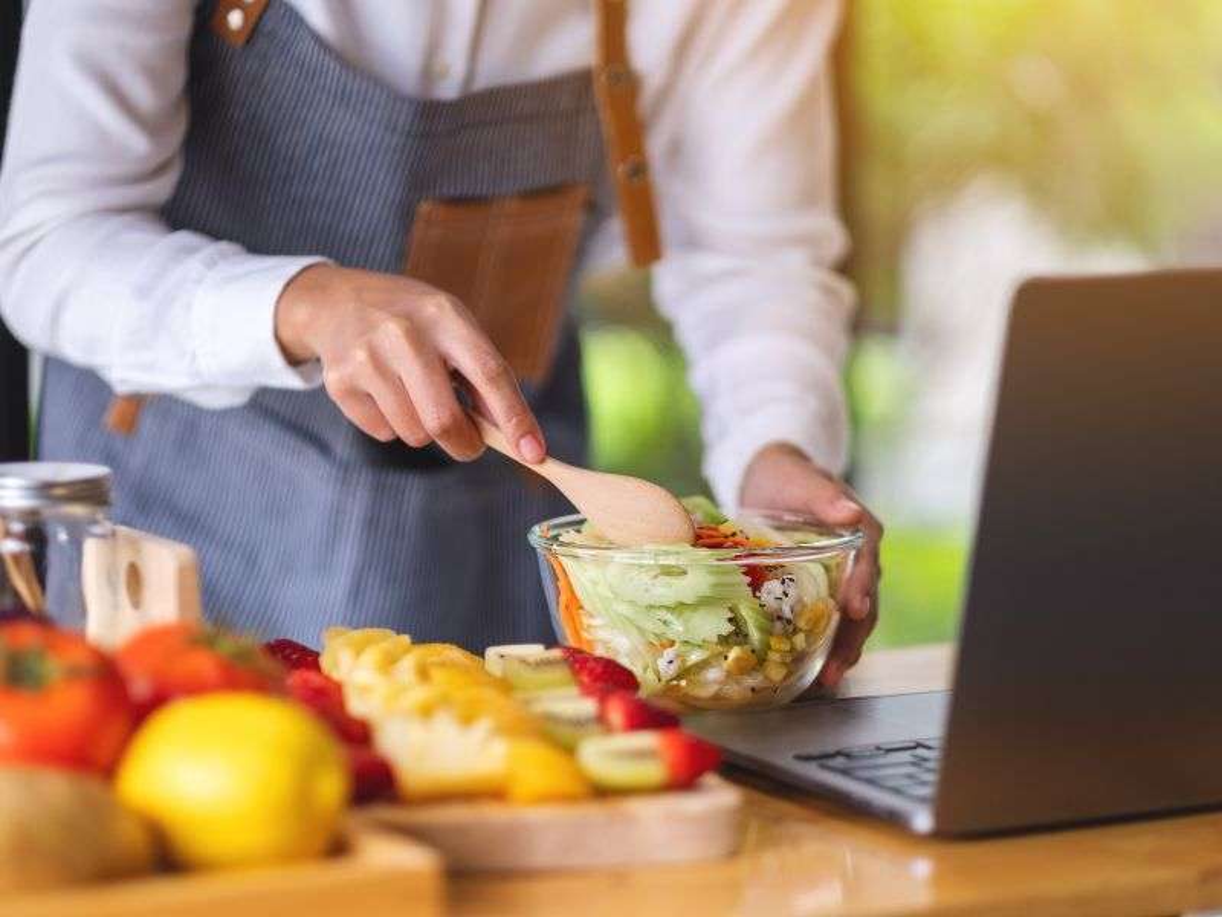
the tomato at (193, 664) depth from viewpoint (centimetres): 126
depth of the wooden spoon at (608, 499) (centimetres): 161
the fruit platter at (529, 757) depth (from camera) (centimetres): 130
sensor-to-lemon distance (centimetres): 119
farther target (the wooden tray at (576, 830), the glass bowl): glass bowl
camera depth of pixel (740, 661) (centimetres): 161
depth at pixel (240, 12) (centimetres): 201
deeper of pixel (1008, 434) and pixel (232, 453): pixel (232, 453)
